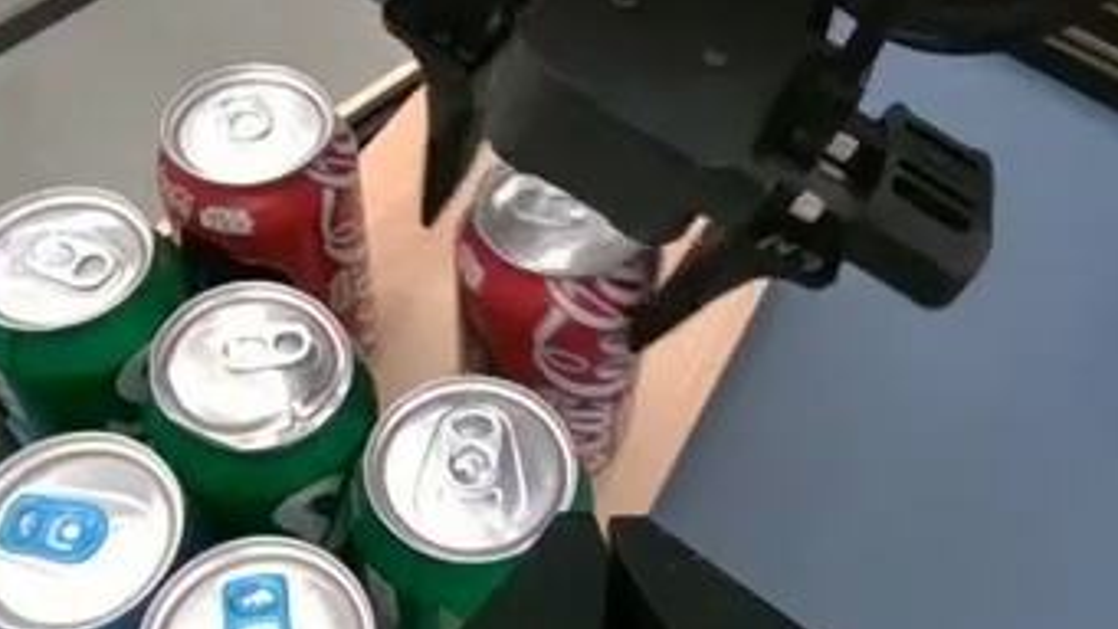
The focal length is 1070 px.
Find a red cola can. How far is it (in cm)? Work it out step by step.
Pixel: (254, 142)
Endpoints: (175, 222), (361, 202)
Apparent size = sqrt((361 - 175)**2 + (222 - 202)**2) = 187 px
True size ~ 6.0 cm
Distance = focal length * true size / apparent size = 1070 * 6.0 / 187 = 34.3 cm
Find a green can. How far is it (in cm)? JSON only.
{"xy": [73, 283], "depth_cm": 30.4}
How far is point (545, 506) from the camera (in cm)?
27.2
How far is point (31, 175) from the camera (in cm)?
163.5
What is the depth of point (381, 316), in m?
0.455
